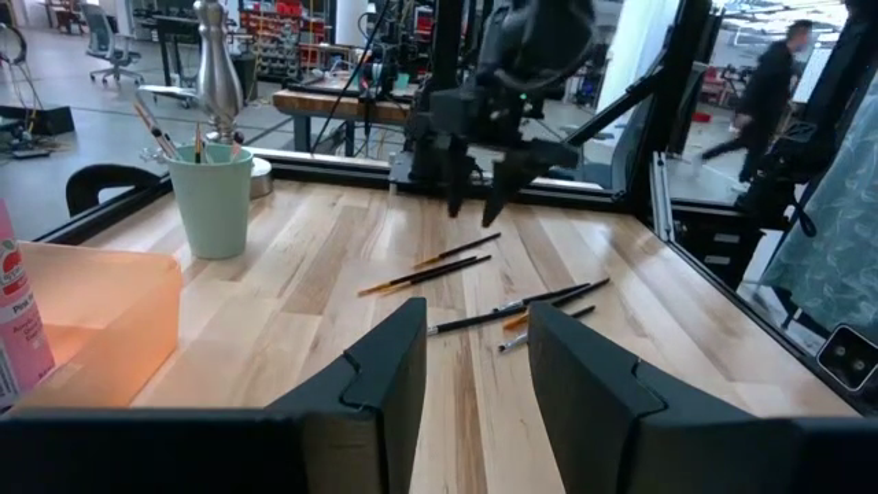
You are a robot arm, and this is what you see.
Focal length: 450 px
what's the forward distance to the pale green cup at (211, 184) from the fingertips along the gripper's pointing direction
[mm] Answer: 335 mm
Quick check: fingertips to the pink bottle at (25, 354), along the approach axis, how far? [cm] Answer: 12.7 cm
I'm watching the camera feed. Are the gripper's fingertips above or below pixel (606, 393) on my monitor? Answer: above
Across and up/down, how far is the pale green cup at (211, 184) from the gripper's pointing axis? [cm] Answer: 23.8 cm left, 3.0 cm down
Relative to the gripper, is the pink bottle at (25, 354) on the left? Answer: yes
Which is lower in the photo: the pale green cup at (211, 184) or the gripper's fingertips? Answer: the gripper's fingertips
